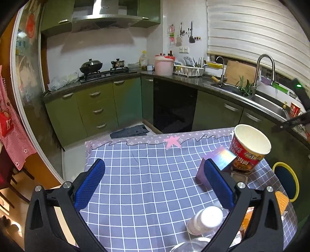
From the camera's viewpoint, the closer of the white cap seen at <205, 219> and the empty red instant-noodle cup seen at <250, 149> is the white cap.
From the camera's viewpoint, the closer of the purple iridescent box seen at <223, 157> and the blue checked cloth seen at <147, 180> is the purple iridescent box.
From the camera's viewpoint, the closer of the surface at <163, 93> and the surface at <228, 112> is the surface at <228, 112>.
From the camera's viewpoint, the closer of the surface at <57, 102> and the surface at <121, 108> is the surface at <57, 102>.
